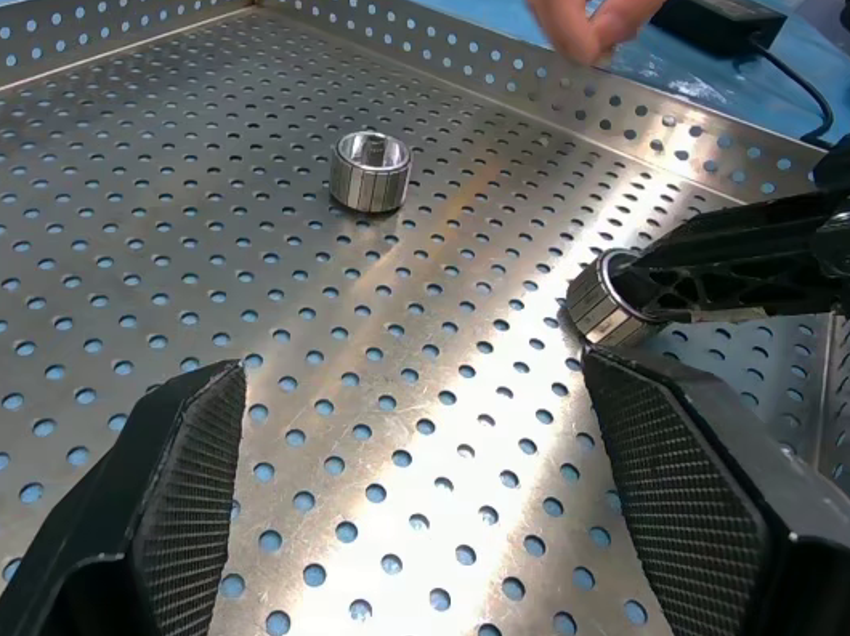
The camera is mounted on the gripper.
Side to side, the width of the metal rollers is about 3.4 cm.
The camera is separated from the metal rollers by 26.3 cm.
